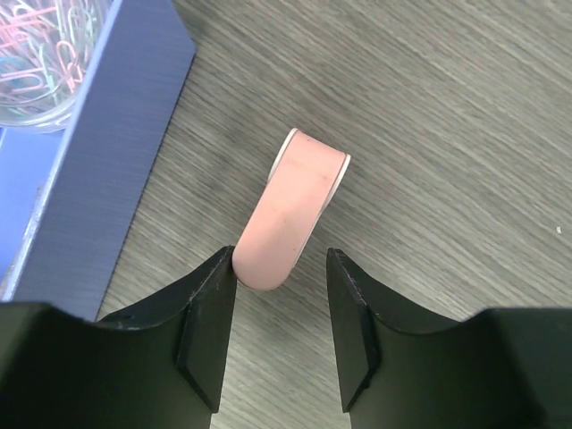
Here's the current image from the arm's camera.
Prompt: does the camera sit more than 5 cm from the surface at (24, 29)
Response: Yes

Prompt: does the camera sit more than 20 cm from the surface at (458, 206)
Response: No

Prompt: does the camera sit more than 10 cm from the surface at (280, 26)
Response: Yes

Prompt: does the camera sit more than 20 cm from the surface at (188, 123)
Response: No

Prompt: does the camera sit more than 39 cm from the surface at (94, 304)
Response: No

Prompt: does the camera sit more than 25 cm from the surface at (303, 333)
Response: No

